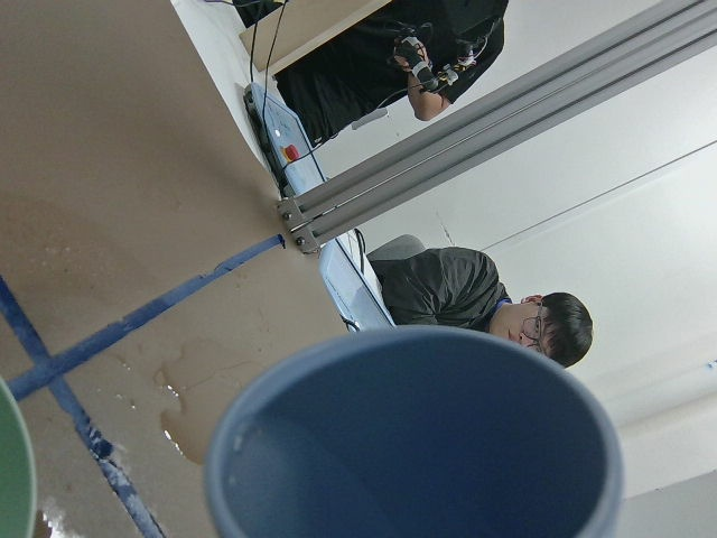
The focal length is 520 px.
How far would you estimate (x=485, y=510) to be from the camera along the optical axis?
0.162 meters

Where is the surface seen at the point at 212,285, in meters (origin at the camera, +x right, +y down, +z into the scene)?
(-0.117, 0.014, 0.410)

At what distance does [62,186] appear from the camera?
12.11 inches

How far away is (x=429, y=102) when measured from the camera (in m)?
1.683

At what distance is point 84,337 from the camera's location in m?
0.274

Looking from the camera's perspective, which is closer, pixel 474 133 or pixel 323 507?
pixel 323 507

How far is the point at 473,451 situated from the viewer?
0.166 meters

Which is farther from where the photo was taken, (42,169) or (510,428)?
(42,169)

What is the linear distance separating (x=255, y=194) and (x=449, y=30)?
91.7 cm

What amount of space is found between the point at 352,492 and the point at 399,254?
1319mm

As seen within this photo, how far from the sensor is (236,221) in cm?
49.7

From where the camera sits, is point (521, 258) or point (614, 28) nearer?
point (614, 28)

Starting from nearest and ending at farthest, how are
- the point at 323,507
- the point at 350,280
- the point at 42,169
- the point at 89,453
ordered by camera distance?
the point at 323,507, the point at 89,453, the point at 42,169, the point at 350,280

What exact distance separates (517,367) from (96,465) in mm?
204

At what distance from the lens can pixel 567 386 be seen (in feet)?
0.513

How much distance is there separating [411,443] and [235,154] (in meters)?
0.463

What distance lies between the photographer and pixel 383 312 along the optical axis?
111.2 centimetres

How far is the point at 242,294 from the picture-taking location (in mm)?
446

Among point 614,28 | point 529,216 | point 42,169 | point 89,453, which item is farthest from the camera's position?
point 529,216

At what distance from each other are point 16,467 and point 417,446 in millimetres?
134

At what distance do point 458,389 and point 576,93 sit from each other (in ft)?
1.478

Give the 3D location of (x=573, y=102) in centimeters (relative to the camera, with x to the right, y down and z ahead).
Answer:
(21.5, -16.6, 52.3)

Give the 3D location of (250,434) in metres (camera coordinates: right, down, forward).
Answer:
(-0.034, 0.051, 0.159)
